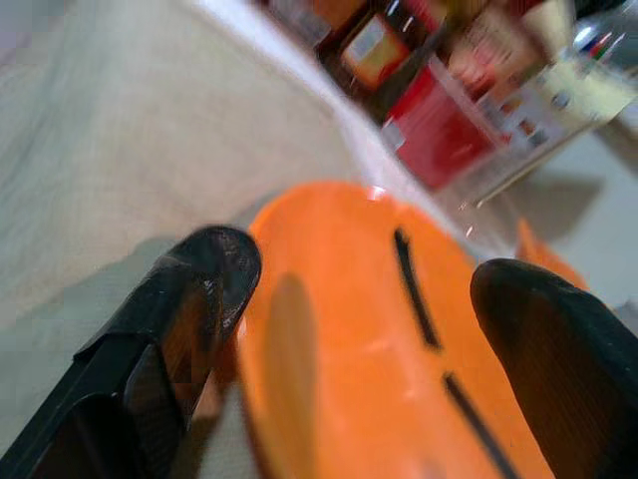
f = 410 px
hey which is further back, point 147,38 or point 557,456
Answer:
point 147,38
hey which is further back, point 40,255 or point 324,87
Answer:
point 324,87
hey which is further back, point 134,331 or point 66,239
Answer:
point 66,239
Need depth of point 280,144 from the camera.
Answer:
9 in
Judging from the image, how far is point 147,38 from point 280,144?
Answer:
3 in
